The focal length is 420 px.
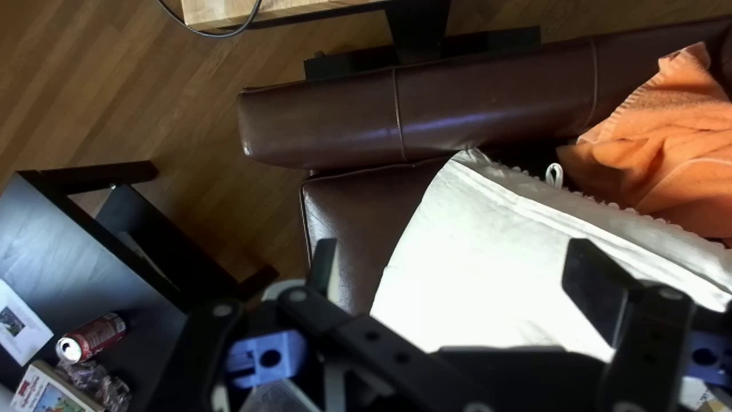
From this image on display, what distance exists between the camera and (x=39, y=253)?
962 mm

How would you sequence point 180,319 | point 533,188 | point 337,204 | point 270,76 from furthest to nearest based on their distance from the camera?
point 270,76 → point 180,319 → point 337,204 → point 533,188

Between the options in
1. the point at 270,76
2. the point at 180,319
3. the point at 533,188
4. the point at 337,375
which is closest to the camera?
the point at 337,375

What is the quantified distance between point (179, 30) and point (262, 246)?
28.61 inches

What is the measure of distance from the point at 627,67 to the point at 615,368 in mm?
613

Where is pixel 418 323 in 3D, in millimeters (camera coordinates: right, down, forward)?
(73, 171, 619)

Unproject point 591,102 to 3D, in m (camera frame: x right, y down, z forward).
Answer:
(0.310, -0.147, 0.585)

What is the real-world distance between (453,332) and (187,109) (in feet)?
3.781

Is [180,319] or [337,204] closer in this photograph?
[337,204]

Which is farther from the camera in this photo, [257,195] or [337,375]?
[257,195]

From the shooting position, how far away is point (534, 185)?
59.7 cm

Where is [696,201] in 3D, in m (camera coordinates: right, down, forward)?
(0.391, -0.008, 0.500)

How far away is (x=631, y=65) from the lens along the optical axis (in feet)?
1.854

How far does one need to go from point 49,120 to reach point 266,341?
172.2 cm

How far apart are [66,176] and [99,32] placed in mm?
580

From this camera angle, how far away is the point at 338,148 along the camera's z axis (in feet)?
2.130

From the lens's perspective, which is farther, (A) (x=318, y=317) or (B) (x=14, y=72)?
(B) (x=14, y=72)

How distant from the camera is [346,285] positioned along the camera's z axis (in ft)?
2.766

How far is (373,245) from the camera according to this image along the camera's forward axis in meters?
0.823

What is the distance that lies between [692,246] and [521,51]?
0.328m

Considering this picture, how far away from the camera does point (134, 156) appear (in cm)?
139.7

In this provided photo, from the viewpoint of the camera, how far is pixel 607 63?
56.9 cm

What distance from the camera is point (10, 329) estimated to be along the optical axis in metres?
0.998
